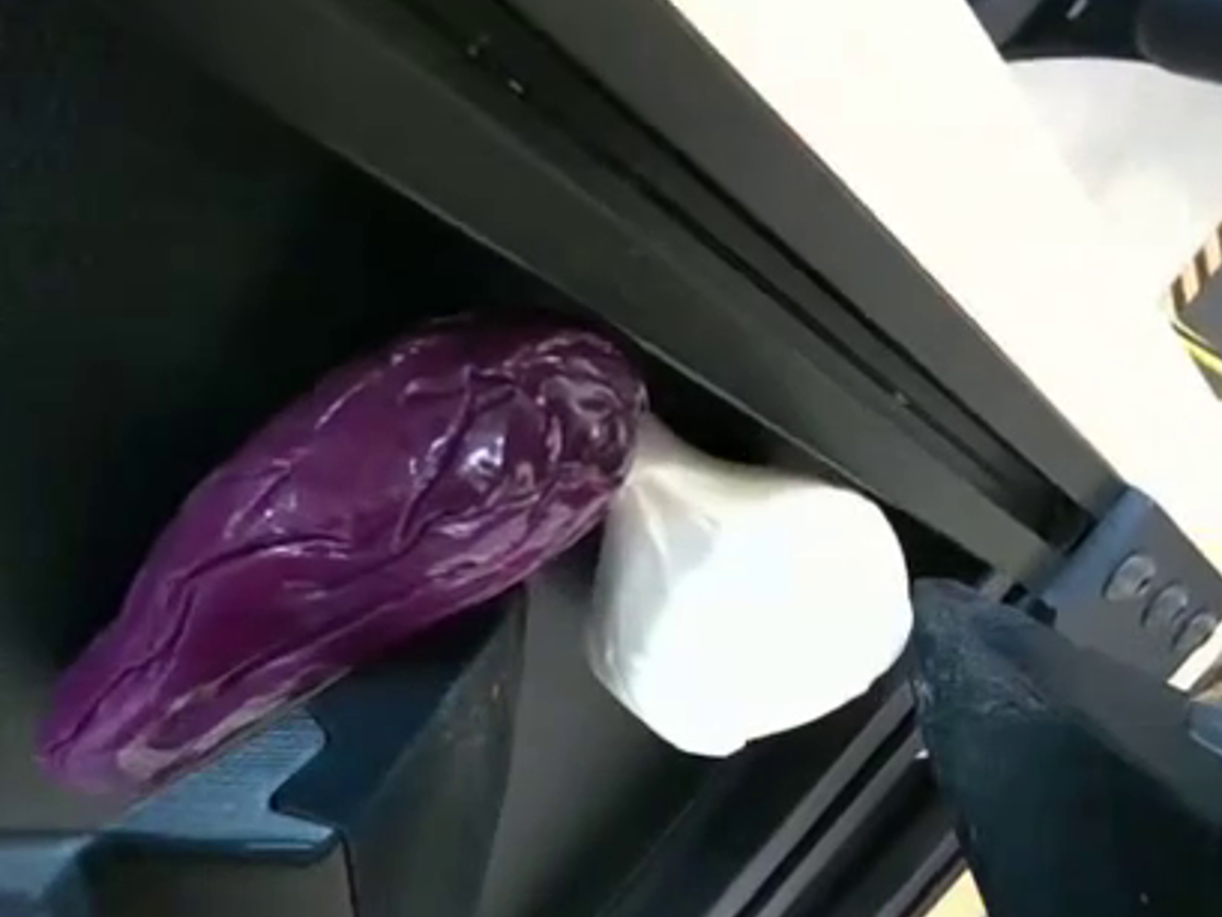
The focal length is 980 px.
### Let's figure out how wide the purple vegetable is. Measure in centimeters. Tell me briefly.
2.1 centimeters

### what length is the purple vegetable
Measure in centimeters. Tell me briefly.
Estimated 5.5 centimeters.

